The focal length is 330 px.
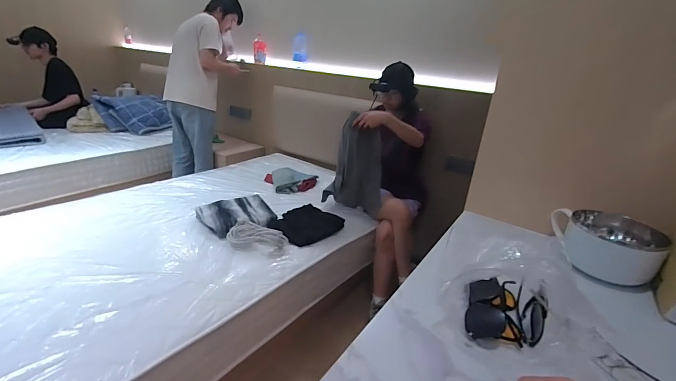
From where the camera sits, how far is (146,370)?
2.930 ft

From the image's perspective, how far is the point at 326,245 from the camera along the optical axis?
1.494 meters

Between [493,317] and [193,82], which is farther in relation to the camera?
[193,82]

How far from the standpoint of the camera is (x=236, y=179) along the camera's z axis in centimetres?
203.3

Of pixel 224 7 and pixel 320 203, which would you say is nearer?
pixel 320 203

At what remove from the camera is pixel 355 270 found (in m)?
1.689

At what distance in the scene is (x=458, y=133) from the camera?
1.798 m

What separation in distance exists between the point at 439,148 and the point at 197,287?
1.443 m

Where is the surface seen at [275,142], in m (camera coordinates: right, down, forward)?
(-0.545, -0.417, 2.904)

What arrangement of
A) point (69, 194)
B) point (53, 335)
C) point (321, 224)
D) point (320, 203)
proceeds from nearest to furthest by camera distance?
1. point (53, 335)
2. point (321, 224)
3. point (320, 203)
4. point (69, 194)

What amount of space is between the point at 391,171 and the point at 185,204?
1.191 m

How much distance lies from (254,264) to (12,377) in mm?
685

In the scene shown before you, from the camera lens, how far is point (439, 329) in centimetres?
48.9

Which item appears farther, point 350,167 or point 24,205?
point 24,205

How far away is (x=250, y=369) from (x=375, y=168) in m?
1.010

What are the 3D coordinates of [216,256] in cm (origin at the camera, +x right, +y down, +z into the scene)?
(-47.9, 25.9, 131.0)

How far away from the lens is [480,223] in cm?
79.8

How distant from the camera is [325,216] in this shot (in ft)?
5.176

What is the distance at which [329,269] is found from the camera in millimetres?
1512

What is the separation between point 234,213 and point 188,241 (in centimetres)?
22.0

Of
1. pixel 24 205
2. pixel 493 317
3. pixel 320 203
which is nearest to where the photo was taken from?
pixel 493 317

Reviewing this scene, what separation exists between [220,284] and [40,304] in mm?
522

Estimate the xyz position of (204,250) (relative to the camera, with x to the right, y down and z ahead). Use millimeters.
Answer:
(-543, 244, 1348)
